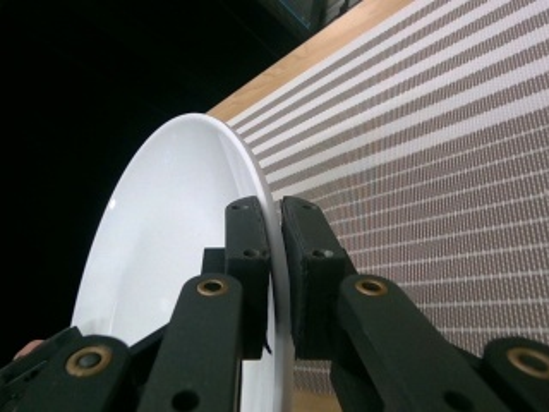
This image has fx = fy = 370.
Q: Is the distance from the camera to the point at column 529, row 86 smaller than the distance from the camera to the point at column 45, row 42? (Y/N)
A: Y
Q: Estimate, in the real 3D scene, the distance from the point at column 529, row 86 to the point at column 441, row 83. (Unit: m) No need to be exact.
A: roughly 0.05 meters
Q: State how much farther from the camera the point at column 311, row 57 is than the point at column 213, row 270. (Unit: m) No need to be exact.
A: roughly 0.31 meters
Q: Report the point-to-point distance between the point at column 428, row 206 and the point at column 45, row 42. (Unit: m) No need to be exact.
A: roughly 1.32 meters
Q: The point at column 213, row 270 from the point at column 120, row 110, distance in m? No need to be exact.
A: roughly 1.35 meters
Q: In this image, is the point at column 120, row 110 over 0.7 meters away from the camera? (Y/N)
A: Y
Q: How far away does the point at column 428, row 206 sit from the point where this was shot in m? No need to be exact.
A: roughly 0.23 meters
